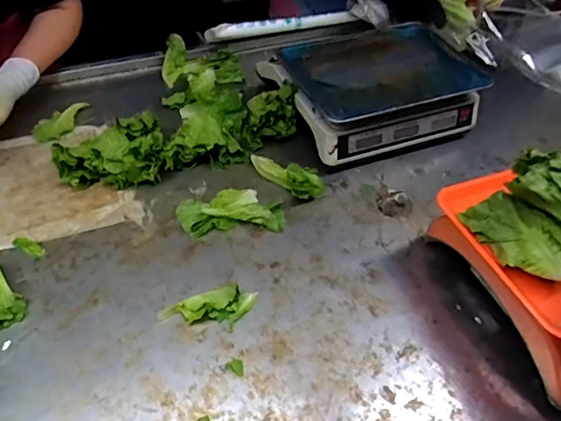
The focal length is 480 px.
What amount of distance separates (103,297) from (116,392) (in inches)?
5.33

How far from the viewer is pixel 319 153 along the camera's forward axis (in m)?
0.83

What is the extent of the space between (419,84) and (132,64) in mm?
592

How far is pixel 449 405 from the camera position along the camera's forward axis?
579 millimetres

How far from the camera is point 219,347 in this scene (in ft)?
2.00

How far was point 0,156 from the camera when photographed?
0.82m

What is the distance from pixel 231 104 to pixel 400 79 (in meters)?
0.31

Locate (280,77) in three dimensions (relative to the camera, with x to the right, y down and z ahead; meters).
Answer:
(0.001, -0.248, 0.904)

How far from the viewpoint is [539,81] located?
3.837 feet

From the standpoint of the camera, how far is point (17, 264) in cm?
67.3

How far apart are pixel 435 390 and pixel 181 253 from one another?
38.7 centimetres

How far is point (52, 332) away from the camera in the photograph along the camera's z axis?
61.0 centimetres

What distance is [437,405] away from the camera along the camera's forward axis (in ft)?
1.89

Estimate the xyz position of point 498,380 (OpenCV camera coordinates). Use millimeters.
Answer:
(278, 216, 614)

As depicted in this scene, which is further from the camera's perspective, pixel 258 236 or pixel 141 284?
pixel 258 236

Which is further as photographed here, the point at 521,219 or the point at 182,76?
the point at 182,76

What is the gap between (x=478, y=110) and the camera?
93.7cm

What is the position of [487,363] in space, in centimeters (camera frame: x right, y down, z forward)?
(26.6, 19.7, 62.3)

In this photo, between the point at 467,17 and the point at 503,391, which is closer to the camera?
the point at 503,391

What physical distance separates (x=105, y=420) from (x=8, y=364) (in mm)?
146

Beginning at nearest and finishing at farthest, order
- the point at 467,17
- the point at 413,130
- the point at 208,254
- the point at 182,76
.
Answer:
the point at 208,254, the point at 413,130, the point at 182,76, the point at 467,17

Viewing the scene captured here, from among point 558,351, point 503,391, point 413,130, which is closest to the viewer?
point 558,351

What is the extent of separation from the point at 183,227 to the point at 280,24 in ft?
1.97
